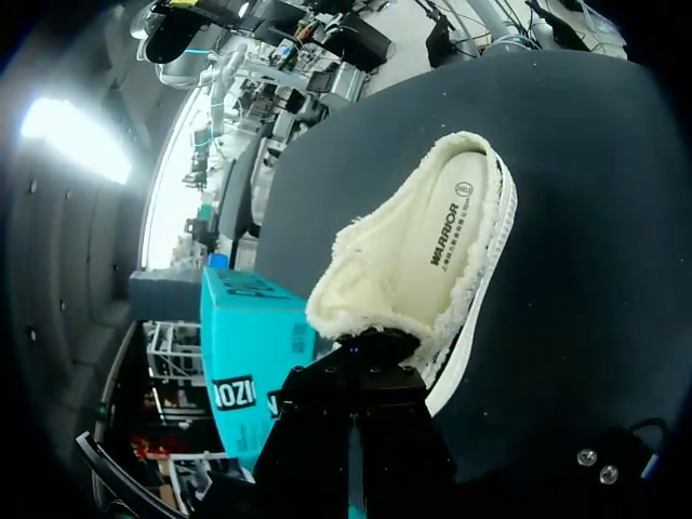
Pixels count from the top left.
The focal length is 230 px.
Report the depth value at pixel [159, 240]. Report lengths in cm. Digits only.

379.0

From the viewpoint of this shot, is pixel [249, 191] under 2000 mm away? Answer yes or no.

Yes

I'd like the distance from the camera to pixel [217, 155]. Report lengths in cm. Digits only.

408.9

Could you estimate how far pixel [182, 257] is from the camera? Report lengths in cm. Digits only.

417.8

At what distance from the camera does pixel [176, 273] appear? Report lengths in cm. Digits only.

143.2

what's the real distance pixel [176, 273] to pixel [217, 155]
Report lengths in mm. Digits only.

4058

